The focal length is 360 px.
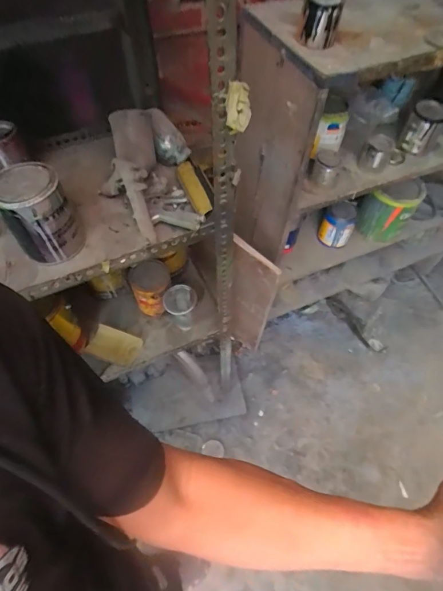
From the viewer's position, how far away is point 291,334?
151.6 cm

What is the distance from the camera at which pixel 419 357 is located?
146.5cm

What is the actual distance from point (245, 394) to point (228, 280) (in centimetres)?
72.5

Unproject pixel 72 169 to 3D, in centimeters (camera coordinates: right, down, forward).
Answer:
(-31.9, -27.0, 77.1)

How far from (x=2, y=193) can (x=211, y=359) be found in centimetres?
102.2

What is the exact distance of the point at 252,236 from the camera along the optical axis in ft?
3.577

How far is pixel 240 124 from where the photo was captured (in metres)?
0.463

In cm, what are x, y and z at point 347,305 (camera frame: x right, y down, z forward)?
(54.9, 4.4, 157.4)

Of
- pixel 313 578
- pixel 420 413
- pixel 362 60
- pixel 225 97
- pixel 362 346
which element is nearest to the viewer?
pixel 225 97

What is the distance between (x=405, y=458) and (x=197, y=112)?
4.233 feet

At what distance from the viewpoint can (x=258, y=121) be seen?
0.857 m

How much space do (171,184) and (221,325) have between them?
374 millimetres

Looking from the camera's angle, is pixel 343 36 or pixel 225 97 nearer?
pixel 225 97

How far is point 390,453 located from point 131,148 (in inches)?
49.80

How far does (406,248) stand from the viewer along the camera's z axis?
146.6 cm

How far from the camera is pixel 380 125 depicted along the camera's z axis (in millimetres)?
954

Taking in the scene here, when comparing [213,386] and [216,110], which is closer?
[216,110]

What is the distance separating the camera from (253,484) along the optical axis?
0.351m

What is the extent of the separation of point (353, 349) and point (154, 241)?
1.126 meters

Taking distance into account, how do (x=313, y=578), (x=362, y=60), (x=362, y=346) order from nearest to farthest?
(x=362, y=60) → (x=313, y=578) → (x=362, y=346)

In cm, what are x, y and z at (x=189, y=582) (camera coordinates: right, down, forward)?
(-9.2, 82.9, 104.0)

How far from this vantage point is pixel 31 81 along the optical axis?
2.624ft

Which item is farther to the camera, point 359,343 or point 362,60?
point 359,343
